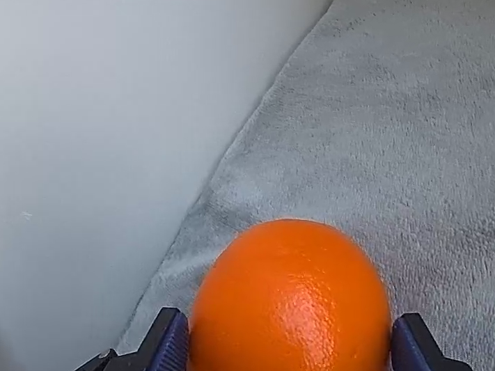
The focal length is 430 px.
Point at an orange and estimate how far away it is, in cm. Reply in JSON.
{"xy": [292, 312], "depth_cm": 10.4}
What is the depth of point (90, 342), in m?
0.225
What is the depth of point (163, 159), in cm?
20.5
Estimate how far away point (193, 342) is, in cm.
11.6
